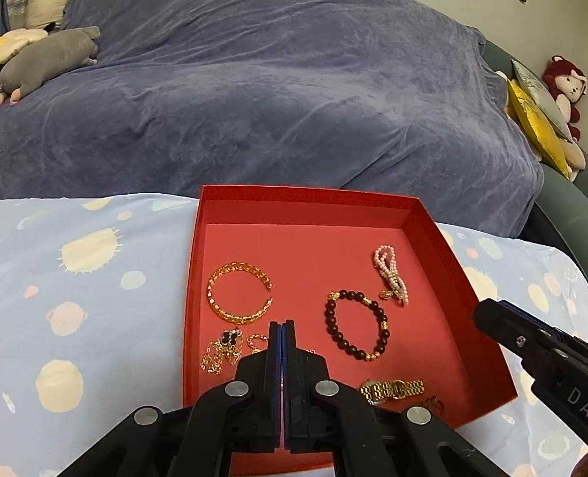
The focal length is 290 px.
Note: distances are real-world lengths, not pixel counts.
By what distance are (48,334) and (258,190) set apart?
240 millimetres

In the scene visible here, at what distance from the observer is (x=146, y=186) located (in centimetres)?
71.4

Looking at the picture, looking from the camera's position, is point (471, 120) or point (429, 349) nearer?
point (429, 349)

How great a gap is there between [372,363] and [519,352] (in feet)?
0.429

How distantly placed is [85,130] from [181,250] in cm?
63.1

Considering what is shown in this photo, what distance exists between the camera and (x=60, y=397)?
0.458ft

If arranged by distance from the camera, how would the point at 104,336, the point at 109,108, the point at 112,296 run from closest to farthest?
1. the point at 104,336
2. the point at 112,296
3. the point at 109,108

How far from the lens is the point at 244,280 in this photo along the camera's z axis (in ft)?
0.840

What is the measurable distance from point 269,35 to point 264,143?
1.697 ft

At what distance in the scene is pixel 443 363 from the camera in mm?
223

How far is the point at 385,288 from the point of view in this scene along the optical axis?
276mm

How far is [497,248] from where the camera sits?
1.238ft

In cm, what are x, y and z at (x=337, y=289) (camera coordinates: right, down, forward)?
(4.1, 4.7, 26.6)

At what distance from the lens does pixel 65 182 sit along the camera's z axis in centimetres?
65.0

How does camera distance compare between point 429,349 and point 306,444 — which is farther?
point 429,349

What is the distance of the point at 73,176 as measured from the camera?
646 mm

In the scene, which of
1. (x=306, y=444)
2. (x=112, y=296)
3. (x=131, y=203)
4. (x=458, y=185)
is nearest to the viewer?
(x=306, y=444)

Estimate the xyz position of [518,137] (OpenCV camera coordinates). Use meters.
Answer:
(0.964, -0.454, 0.922)

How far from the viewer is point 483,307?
5.32 inches

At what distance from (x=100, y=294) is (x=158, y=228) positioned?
0.311 ft

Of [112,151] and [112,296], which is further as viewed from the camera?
[112,151]

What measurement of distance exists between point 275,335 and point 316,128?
0.667 m

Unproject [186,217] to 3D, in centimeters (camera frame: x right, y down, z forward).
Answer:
(-11.4, -2.3, 29.6)
